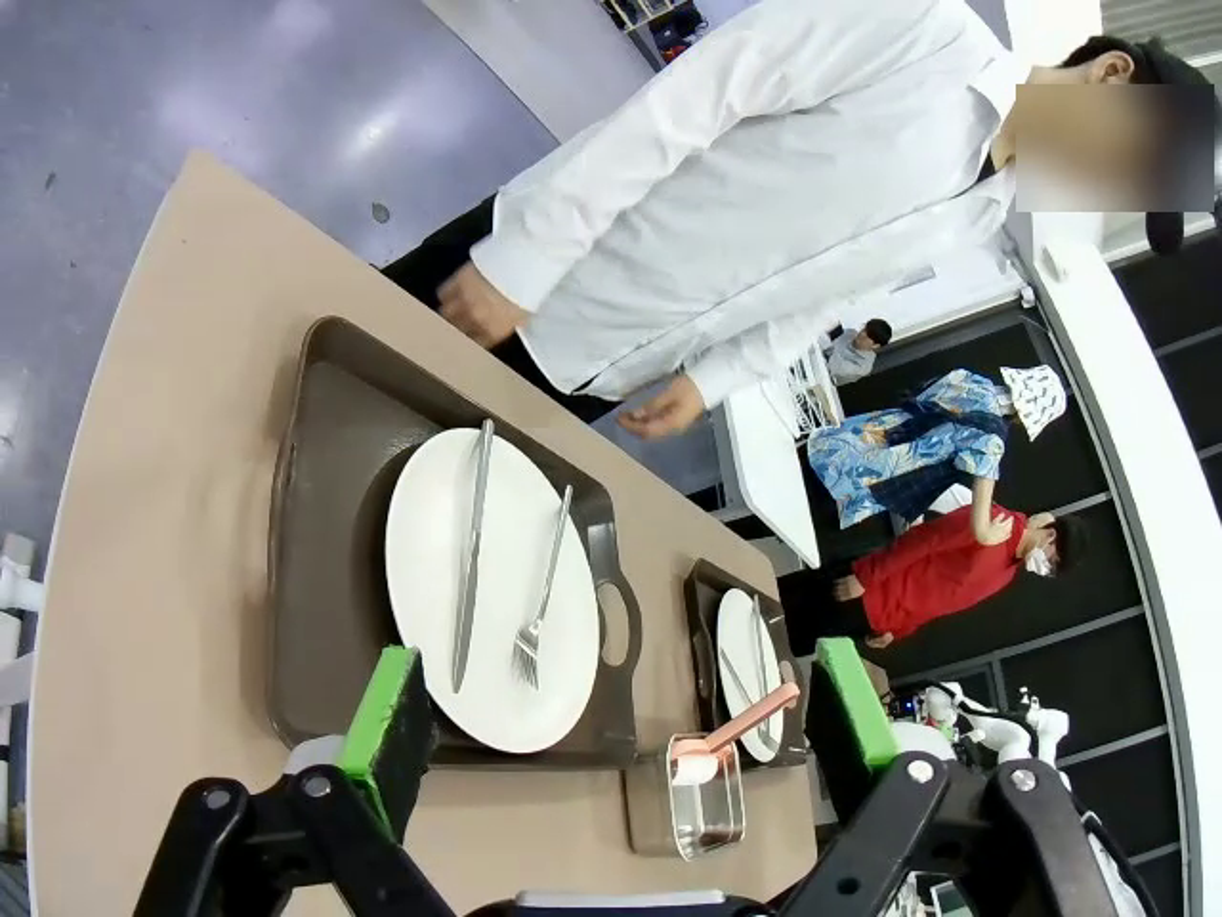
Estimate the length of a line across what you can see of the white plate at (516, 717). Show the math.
True span ~ 25.1 cm
Edge pixels: (439, 434), (543, 747)
Span in the image = sqrt((543 - 439)**2 + (747 - 434)**2) = 330 px
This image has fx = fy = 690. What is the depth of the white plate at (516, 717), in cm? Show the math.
Distance from the camera = focal length * true span / span in the image = 690 * 25.1 / 330 = 52.5 cm
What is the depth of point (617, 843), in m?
0.579
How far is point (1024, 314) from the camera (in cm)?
431.2
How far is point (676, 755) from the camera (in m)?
0.632
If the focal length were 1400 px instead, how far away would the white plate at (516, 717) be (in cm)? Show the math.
Distance from the camera = focal length * true span / span in the image = 1400 * 25.1 / 330 = 106.5 cm
